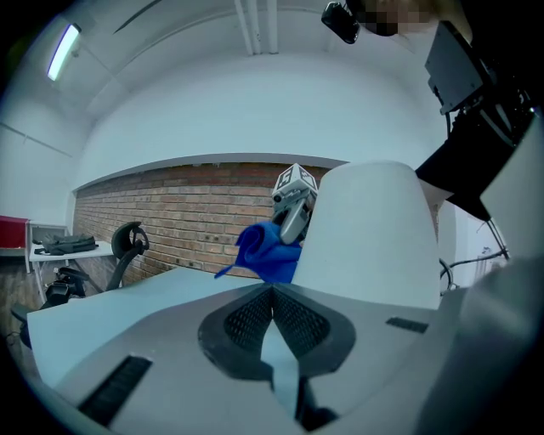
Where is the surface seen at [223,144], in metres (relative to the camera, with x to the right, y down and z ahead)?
(-0.271, -0.415, 0.632)

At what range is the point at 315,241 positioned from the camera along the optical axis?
0.140 metres

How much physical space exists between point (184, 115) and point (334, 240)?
1187 mm

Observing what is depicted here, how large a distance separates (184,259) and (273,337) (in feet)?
2.357

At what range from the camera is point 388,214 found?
9.1cm

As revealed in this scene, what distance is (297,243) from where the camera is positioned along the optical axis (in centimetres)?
22.9

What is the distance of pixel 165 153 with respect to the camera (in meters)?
0.649

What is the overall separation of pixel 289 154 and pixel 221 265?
725 millimetres

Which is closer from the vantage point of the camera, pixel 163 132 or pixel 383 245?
pixel 383 245

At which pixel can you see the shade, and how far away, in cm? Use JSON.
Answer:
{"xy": [366, 228], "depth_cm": 10.0}

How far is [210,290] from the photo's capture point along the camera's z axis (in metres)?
0.498

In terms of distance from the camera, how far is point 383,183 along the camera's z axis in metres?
0.099

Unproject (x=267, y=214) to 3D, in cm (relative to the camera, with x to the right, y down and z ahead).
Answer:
(-2.6, -2.2, 72.4)

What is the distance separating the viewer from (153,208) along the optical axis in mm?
759

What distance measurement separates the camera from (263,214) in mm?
725

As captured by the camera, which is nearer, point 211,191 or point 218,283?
point 218,283

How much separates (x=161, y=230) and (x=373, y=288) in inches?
42.81

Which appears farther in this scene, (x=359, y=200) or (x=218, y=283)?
(x=218, y=283)
